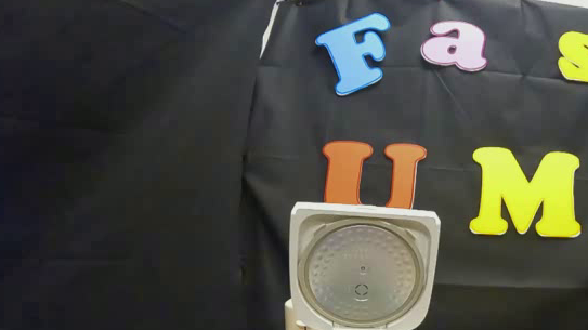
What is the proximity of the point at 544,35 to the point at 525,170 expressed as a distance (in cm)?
59.0

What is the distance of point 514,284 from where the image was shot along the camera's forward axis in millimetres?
773

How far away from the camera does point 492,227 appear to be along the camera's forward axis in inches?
33.70

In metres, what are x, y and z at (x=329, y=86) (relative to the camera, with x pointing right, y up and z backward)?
(0.106, 0.303, -1.147)

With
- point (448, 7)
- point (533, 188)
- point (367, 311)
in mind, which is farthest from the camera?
point (448, 7)

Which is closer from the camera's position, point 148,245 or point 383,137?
point 148,245

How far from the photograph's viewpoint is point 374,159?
103.4 centimetres

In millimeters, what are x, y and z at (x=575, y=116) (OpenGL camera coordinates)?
(858, 218, -816)

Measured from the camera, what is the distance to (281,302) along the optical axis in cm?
102.1

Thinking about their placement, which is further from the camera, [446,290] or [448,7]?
[448,7]

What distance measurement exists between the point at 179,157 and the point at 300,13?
30.59 inches

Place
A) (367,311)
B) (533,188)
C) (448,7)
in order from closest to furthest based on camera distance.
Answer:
1. (367,311)
2. (533,188)
3. (448,7)

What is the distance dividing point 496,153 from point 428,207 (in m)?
0.29

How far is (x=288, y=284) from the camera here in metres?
1.03

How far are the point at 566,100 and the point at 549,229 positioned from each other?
0.50 meters

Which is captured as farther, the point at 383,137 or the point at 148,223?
the point at 383,137

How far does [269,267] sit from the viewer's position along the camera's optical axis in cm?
105.6

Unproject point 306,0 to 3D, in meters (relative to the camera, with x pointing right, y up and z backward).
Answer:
(-0.012, 0.754, -1.268)

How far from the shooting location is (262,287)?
3.431ft

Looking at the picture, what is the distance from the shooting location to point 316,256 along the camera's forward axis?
1.657 feet

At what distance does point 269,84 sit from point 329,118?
26.6 centimetres

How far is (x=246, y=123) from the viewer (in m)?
1.14

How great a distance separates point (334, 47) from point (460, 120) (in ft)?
1.76
